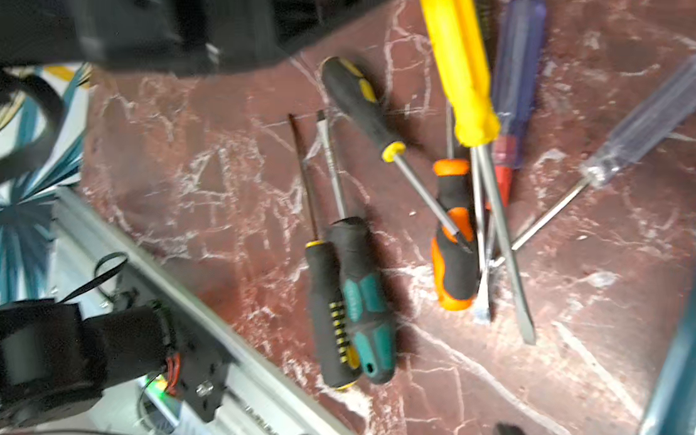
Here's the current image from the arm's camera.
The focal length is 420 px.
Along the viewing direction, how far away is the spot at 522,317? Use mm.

~199 mm.

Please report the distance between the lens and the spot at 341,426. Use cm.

~32.3 cm.

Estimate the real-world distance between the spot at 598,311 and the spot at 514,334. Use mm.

~47 mm.

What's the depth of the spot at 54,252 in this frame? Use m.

~0.652 m.

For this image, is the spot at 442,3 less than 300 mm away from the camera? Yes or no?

Yes.

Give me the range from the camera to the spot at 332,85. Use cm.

~27.7 cm.

